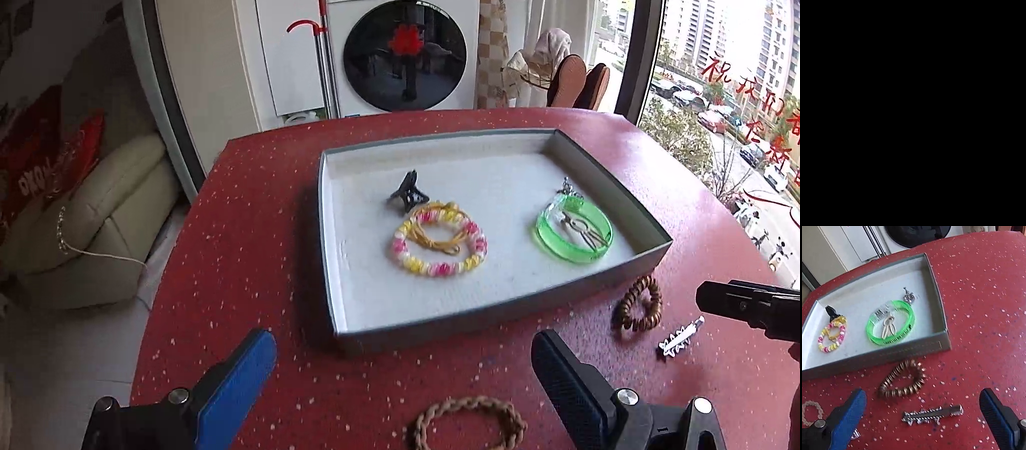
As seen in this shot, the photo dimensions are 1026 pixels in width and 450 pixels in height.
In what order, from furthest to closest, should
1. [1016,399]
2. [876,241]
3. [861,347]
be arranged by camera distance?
[876,241] → [861,347] → [1016,399]

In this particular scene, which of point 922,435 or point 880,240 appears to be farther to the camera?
point 880,240

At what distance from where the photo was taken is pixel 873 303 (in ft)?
0.979

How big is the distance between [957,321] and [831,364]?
184 millimetres

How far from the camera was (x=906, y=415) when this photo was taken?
0.156 meters

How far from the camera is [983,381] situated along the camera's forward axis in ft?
0.513

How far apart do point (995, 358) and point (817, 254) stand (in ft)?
3.828

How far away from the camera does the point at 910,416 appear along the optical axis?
0.505 feet

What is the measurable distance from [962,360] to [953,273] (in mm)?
182

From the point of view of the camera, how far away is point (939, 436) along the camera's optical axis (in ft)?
0.453

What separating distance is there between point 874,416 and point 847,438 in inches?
4.29

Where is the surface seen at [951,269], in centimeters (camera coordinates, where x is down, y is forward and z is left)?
(-13.8, 29.3, -7.3)

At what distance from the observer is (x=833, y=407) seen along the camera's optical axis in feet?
0.648

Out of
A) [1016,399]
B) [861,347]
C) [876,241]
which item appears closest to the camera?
[1016,399]

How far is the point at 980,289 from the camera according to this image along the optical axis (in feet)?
0.775

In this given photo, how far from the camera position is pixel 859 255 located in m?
1.196

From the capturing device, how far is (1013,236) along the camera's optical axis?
321 mm

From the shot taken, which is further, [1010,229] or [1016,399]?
[1010,229]

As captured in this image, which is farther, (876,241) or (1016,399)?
(876,241)

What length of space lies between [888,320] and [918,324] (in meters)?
0.047

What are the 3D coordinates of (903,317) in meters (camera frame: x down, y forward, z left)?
(-0.031, 0.244, 0.017)

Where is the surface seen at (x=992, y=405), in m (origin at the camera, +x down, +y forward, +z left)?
(0.040, 0.082, -0.047)

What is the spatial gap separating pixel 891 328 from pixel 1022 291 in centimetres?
21.2
